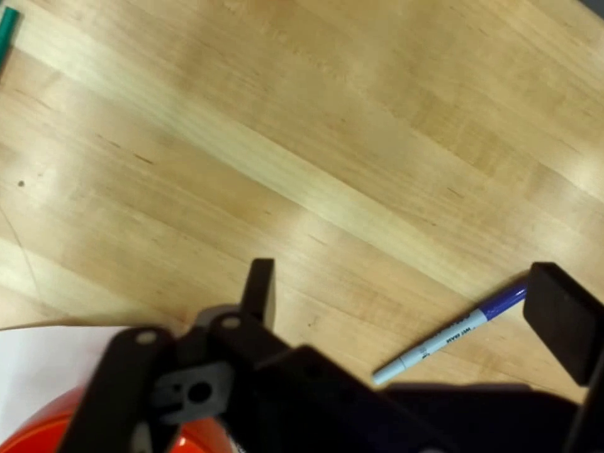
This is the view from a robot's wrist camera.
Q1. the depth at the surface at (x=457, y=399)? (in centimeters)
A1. approximately 9.0 centimeters

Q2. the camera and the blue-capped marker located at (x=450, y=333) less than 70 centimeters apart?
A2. yes

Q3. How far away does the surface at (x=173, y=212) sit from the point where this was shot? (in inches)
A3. approximately 11.6 inches

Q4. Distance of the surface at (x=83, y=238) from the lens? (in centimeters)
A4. approximately 29.3 centimeters

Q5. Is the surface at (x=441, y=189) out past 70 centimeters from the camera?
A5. no

